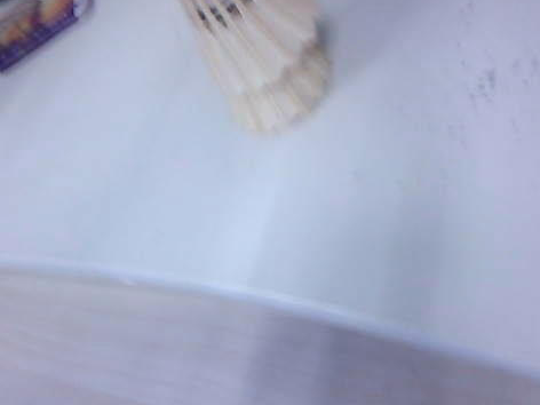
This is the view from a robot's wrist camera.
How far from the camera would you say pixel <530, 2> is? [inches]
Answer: 9.4
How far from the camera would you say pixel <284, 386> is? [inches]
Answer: 10.3
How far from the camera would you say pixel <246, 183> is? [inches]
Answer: 10.4
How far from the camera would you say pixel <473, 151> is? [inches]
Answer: 8.4
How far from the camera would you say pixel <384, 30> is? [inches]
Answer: 10.8
